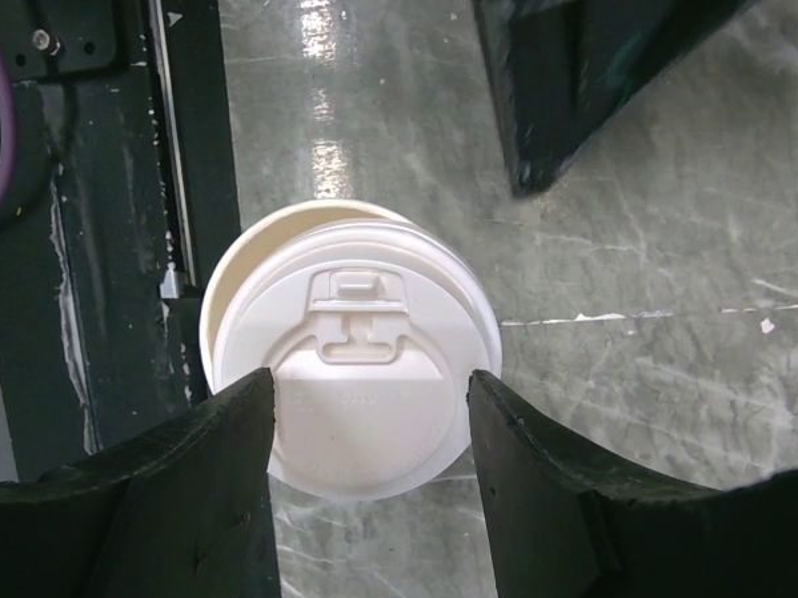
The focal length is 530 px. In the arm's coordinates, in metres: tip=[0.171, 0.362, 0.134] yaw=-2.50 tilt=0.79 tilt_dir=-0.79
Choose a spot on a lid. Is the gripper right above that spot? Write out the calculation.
Lid: pixel (368, 329)
Spot straight below the gripper: (370, 380)
Gap right in the image ≈ -0.001 m
Gap up in the image ≈ 0.014 m
Image right, in the arm's axes = (cos(yaw), sin(yaw)) = (cos(-2.50), sin(-2.50)) = (-0.801, -0.598)
Image up, in the arm's axes = (-sin(yaw), cos(yaw)) = (0.598, -0.801)
Move = gap right × image right + gap up × image up = -0.001 × (-0.801, -0.598) + 0.014 × (0.598, -0.801) = (0.009, -0.011) m
Target = tip + move = (0.171, 0.362) + (0.009, -0.011) = (0.180, 0.351) m
Length of the move = √(0.009² + (-0.011)²) = 0.014 m
Lined up (within 0.02 m)? 0.014 < 0.02, so yes
